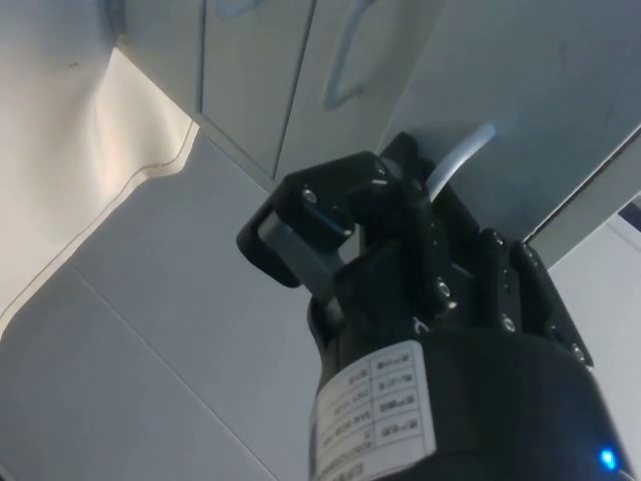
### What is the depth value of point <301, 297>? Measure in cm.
126.1 cm

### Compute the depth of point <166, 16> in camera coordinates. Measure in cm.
40.5 cm

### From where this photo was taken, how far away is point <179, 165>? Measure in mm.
629 mm

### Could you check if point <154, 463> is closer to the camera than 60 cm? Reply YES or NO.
NO

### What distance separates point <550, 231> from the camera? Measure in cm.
27.9 cm

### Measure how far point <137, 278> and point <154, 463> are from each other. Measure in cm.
37.9 cm

